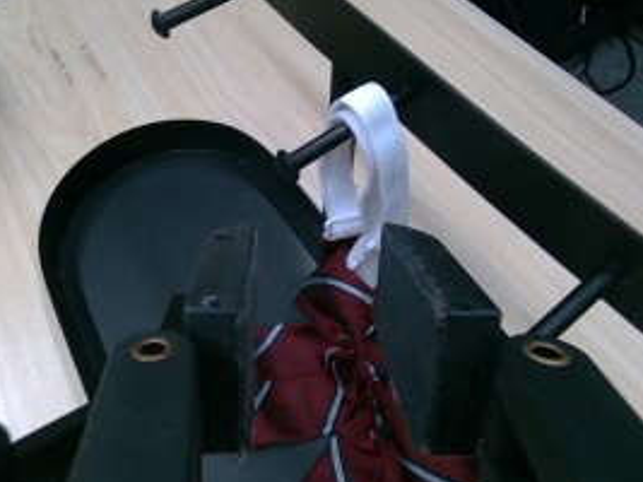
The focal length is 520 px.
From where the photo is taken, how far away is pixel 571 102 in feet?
1.32

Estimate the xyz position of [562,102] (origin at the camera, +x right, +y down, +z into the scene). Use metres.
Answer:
(0.176, -0.103, 0.403)

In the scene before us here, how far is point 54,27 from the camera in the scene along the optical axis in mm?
432

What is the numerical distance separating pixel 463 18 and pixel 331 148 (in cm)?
37.5

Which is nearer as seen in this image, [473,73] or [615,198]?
[615,198]

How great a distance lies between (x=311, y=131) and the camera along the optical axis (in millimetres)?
374

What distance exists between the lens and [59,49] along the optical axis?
417 millimetres

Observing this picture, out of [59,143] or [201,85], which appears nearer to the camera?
[59,143]

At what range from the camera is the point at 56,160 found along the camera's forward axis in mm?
355

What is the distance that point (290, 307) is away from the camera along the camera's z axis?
0.30 metres

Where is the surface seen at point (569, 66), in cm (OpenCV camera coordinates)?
(64.1, -45.7, 142.3)

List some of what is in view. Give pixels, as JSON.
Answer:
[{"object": "dark red bow tie", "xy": [335, 408]}]

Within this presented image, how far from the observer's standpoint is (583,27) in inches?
53.49

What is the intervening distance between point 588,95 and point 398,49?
0.33 meters

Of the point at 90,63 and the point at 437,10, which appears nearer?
the point at 90,63

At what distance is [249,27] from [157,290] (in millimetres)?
251

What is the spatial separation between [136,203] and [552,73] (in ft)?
1.08

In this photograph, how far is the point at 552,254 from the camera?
13.3 cm
